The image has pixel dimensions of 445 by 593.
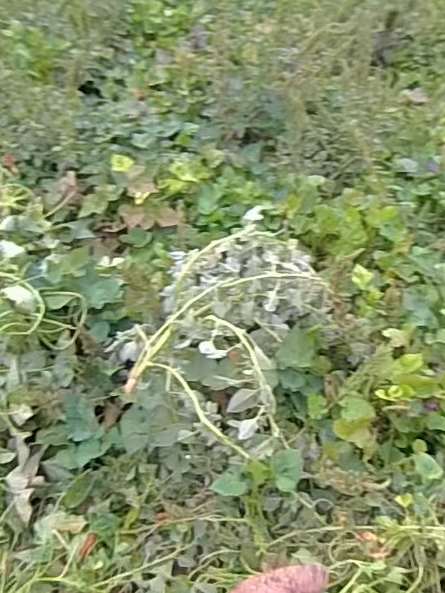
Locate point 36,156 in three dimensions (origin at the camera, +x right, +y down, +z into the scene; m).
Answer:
(-0.756, -0.561, 2.193)

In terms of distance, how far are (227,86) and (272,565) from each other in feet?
6.72

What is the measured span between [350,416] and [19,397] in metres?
0.94

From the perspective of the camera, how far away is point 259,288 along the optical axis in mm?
1341

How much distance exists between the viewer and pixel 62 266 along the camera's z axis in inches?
66.84

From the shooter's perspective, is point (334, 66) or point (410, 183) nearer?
point (410, 183)

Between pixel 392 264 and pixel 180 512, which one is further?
pixel 392 264

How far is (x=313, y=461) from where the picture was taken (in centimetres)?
118.6

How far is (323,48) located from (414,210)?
33.56 inches

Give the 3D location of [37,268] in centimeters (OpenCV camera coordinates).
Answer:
(-56.9, -8.3, 163.1)

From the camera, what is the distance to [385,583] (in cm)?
108.6

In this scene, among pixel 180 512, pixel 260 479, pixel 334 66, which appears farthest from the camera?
pixel 334 66

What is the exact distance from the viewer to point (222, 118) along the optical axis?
2456 mm

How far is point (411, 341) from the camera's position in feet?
4.63

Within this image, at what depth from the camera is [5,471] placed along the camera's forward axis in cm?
144.6

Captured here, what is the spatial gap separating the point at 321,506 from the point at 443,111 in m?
1.87

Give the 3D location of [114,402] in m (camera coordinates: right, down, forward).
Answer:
(-0.315, 0.311, 1.521)

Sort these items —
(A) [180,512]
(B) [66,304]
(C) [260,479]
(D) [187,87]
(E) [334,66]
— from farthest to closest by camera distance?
(D) [187,87] → (E) [334,66] → (B) [66,304] → (A) [180,512] → (C) [260,479]

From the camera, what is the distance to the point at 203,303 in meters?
1.35

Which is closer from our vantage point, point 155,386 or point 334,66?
point 155,386

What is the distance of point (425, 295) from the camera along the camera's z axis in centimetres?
156.2

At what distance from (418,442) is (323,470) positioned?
27.1 cm

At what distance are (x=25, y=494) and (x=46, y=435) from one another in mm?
170
